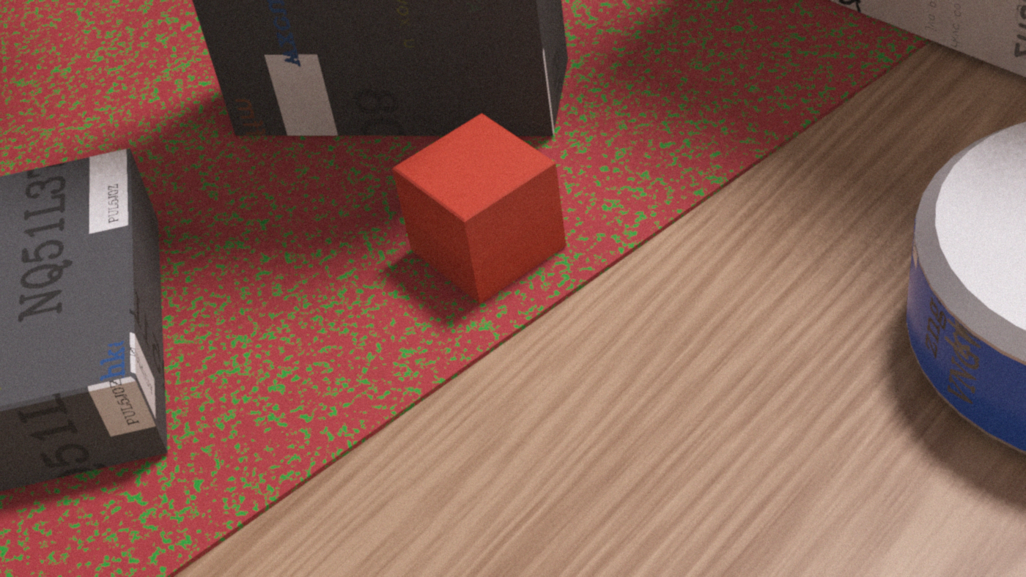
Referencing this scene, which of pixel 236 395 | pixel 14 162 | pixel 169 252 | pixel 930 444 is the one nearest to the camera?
pixel 930 444

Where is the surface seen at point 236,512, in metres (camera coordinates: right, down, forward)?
(-0.061, 0.050, 0.331)

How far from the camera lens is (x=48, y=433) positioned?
33.3 cm

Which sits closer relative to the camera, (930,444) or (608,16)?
(930,444)

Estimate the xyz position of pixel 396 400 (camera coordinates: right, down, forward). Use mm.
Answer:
(-27, 26, 349)

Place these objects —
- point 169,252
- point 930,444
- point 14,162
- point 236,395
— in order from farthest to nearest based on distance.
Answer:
point 14,162, point 169,252, point 236,395, point 930,444

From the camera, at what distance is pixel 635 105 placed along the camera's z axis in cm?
41.6

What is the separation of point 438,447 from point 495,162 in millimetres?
71

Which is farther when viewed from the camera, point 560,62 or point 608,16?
point 608,16

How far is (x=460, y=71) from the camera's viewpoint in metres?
0.40

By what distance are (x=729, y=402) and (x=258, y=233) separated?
0.447ft

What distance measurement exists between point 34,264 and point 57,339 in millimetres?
28

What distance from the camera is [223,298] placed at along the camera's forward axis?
1.248ft

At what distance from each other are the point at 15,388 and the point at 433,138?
13.9 centimetres

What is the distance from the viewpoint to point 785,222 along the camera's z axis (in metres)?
0.38

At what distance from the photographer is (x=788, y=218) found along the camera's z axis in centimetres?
37.9

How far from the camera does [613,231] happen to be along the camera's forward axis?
1.250 feet

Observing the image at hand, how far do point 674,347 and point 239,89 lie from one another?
14.7 cm

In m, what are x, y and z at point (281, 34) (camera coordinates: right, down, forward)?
(-0.062, -0.068, 0.398)

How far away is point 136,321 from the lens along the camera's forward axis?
1.126ft

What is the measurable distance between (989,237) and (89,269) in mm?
205

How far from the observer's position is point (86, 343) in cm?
33.6
